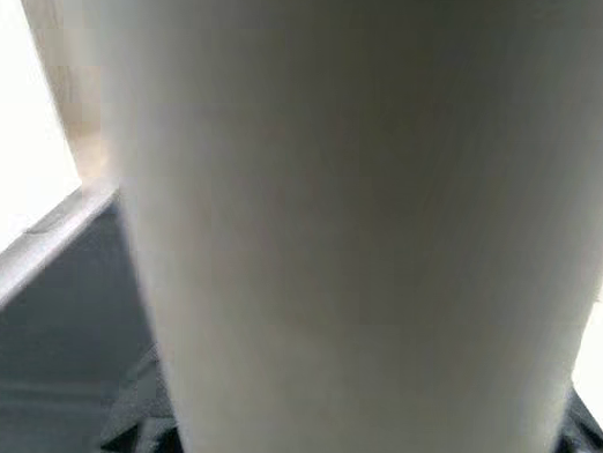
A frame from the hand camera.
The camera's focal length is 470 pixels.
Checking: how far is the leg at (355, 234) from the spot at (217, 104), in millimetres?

16 millimetres

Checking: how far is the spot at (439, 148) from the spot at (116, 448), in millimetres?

55 millimetres

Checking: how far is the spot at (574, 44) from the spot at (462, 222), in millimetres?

15 millimetres

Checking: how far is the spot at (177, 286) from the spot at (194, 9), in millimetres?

27 millimetres

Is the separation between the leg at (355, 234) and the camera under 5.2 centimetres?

yep

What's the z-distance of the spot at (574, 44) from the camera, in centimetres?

3.5 centimetres

